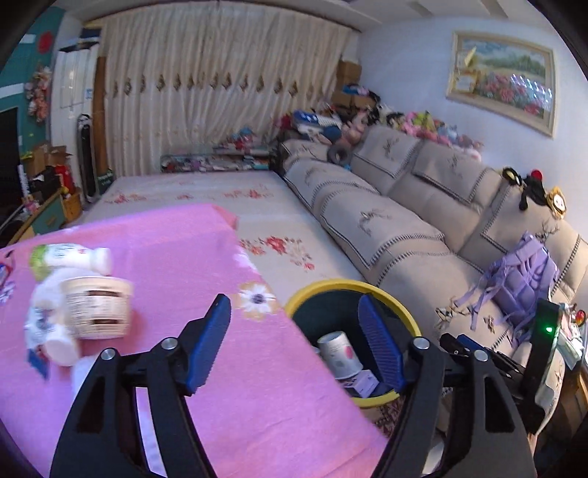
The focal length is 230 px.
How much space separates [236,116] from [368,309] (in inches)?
111.42

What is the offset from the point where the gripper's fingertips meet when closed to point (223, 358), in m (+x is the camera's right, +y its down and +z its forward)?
(-0.071, 0.086, 0.076)

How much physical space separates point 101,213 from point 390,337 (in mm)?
1955

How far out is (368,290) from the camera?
1.305 feet

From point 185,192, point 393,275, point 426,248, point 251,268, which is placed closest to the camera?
point 251,268

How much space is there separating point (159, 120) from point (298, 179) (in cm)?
185.9

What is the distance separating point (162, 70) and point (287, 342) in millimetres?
2897

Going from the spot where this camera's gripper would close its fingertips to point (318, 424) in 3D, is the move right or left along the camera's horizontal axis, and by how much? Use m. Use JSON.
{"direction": "right", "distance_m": 0.026}

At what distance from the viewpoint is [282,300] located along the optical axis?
0.962 metres

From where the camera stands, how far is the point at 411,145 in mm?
1515

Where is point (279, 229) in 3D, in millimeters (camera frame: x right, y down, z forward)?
(-79, -79, 1452)

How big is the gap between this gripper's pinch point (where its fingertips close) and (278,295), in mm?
880

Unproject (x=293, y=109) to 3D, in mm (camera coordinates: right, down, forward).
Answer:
(17, -1647, 2469)

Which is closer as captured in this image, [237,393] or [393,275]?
[237,393]

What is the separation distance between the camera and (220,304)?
0.342ft

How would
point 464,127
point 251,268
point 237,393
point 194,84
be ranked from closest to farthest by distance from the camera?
point 237,393
point 251,268
point 464,127
point 194,84

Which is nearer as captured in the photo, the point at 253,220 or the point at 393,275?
the point at 393,275

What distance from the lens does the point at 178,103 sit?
2035mm

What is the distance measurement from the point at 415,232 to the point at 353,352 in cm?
88.6

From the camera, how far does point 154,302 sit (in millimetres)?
241

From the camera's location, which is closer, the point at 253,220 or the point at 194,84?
the point at 253,220

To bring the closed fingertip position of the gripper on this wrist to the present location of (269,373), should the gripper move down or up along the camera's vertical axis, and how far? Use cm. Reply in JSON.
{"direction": "down", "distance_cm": 9.9}

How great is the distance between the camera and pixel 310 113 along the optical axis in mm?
2040

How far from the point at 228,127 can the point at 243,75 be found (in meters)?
0.685

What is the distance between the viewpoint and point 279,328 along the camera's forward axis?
0.253 m

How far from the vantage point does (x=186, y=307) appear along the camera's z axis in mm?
248

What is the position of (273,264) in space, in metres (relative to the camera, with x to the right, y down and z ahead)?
(-0.095, 0.115, 1.154)
